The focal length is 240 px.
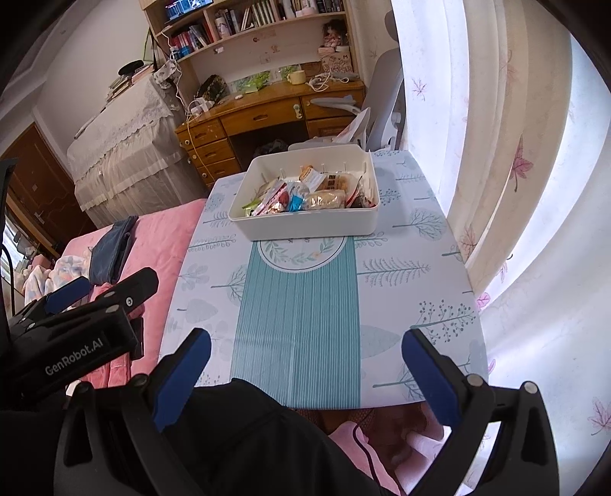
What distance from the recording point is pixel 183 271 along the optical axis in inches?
21.46

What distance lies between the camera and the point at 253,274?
49.3 centimetres

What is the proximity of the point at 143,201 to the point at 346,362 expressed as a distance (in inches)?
76.27

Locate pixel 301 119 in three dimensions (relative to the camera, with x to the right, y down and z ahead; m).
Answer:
(-0.029, -0.815, 1.149)

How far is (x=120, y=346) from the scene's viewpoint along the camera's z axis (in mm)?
75

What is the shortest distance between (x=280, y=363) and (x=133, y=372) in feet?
1.912

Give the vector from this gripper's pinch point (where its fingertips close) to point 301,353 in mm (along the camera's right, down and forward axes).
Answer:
(-9, 120, 251)

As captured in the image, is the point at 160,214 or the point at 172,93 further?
the point at 172,93

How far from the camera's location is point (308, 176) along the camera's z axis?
0.558 m

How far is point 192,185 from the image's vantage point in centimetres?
155.0

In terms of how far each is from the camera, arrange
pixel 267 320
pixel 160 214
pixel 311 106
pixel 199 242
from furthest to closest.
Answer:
pixel 311 106 → pixel 160 214 → pixel 199 242 → pixel 267 320

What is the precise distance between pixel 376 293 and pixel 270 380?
24.4cm

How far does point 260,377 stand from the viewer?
369 millimetres

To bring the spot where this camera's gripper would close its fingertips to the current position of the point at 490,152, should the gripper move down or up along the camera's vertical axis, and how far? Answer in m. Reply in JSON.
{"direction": "up", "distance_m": 0.198}

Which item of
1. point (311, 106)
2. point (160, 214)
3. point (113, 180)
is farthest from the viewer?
point (113, 180)

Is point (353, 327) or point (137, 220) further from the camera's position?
point (137, 220)

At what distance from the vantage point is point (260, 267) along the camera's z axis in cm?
49.8

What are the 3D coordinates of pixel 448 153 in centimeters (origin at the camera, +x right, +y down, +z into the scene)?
(30.3, -23.3, 39.2)

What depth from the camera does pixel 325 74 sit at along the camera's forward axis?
112.0cm

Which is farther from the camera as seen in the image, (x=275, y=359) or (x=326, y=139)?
(x=326, y=139)

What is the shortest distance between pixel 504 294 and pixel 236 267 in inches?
20.62

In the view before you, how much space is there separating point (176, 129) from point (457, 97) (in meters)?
1.557

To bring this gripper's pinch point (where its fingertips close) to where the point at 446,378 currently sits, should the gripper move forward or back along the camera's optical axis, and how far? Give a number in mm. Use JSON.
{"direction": "back", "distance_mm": 59}

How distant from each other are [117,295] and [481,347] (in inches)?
19.01

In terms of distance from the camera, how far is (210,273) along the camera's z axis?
0.519m

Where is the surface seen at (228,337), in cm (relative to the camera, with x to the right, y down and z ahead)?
(-15.3, 14.6, 42.3)

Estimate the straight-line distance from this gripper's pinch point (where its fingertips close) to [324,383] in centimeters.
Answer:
27.0
